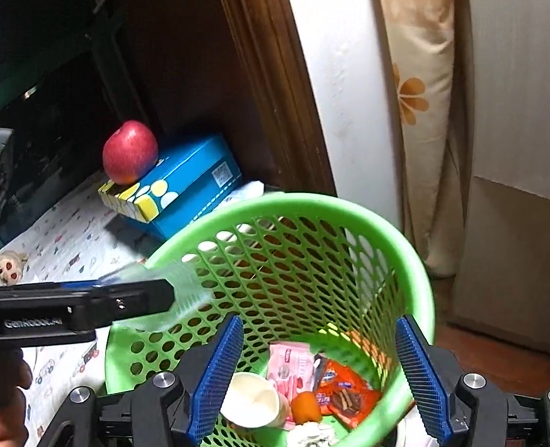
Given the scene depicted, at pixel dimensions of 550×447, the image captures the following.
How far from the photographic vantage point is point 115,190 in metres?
0.435

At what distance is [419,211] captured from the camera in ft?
2.272

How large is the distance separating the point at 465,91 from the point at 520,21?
310mm

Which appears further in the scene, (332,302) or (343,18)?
(343,18)

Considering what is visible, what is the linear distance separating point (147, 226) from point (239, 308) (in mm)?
178

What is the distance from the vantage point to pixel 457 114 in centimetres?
55.7

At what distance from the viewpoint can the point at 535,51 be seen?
23.4 cm

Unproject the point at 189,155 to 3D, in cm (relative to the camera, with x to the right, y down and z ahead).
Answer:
(-11.6, -9.1, 39.3)

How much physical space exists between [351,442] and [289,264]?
0.239 meters

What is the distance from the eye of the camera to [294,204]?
304mm

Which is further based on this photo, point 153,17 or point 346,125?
point 346,125

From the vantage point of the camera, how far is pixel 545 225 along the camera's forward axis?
36.8 cm

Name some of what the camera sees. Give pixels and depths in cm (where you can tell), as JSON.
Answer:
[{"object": "orange snack packet", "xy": [345, 391], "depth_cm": 34.4}, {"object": "white cup", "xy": [252, 400], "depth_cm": 31.1}, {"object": "clear container", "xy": [178, 289]}, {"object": "small doll", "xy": [9, 265]}, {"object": "pink wrapper", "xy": [289, 367], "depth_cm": 38.4}]

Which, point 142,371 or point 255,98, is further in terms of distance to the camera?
point 255,98

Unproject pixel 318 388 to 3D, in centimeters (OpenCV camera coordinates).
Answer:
(5.1, 21.5, 35.6)

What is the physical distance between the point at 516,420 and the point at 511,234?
1.744ft

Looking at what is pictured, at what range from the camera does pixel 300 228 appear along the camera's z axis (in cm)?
31.6

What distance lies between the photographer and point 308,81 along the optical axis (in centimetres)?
37.3
